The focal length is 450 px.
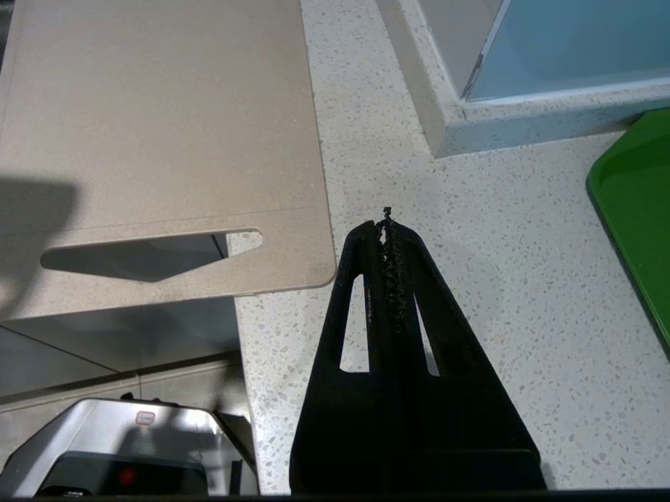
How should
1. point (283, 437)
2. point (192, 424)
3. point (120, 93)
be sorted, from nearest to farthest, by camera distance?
point (283, 437) → point (120, 93) → point (192, 424)

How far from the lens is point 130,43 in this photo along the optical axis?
1.231 ft

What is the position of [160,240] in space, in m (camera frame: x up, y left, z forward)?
(0.008, 0.119, 0.305)

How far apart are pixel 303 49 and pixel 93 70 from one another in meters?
0.17

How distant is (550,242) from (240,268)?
0.736ft

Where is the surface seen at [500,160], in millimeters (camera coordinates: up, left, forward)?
(73, -132, 356)

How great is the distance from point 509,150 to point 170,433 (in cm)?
76.6

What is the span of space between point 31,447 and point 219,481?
0.35 m

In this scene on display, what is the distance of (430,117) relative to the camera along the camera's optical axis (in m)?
0.35

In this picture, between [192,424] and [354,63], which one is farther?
[192,424]

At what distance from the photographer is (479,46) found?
0.29 metres

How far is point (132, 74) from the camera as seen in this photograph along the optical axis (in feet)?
1.18

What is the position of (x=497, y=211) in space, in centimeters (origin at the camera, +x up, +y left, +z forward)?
(3.0, -12.3, 33.6)

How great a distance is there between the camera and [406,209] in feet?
1.09

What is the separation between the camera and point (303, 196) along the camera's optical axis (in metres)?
0.33

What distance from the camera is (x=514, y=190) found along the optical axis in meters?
0.34

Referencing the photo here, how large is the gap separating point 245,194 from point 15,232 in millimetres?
153

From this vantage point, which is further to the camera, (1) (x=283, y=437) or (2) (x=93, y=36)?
(2) (x=93, y=36)

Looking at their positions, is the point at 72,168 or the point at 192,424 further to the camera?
the point at 192,424

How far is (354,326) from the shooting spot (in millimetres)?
289

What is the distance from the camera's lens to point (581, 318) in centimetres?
30.4

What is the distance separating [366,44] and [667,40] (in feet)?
0.76

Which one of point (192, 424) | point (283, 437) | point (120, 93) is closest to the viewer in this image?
point (283, 437)
